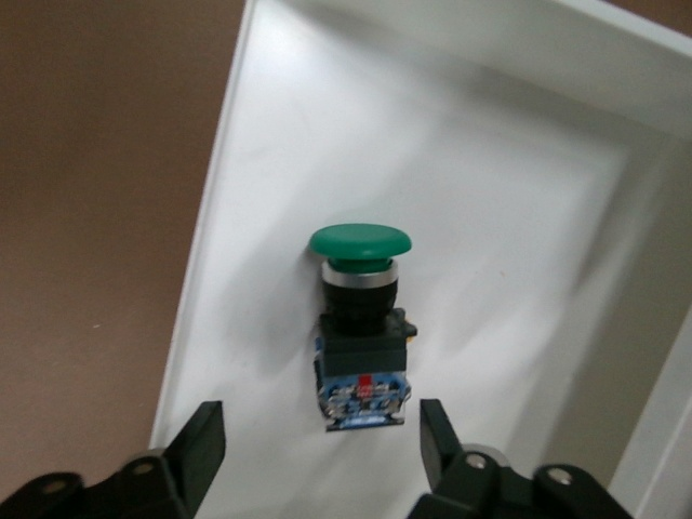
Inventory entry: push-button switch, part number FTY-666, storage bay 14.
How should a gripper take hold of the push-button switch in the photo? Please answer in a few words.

Gently, by the sides of its body

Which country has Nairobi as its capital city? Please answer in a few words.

Kenya

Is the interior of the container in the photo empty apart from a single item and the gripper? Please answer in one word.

Yes

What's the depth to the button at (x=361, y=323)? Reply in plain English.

It's about 19.7 cm away.

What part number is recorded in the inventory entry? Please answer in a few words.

FTY-666

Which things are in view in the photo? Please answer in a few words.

Green push-button switch, white container, brown surface, black gripper fingers

